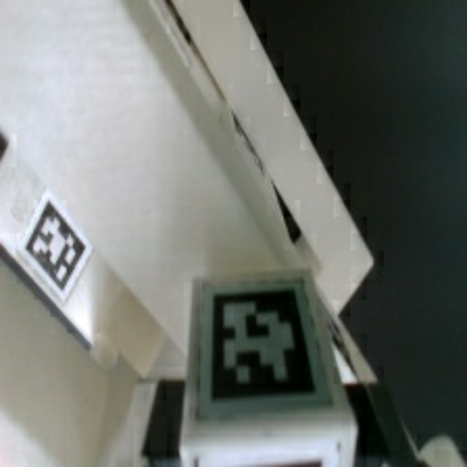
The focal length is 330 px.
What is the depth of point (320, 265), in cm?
17.6
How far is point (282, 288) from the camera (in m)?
0.079
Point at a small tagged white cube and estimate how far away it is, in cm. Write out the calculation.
Pixel: (265, 388)
Opposite edges: (188, 369), (334, 369)
Apparent size = 334 - 188 = 146 px
True size ~ 2.9 cm
Depth = focal length * true size / apparent size = 330 * 2.9 / 146 = 6.6 cm
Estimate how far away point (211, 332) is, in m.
0.071
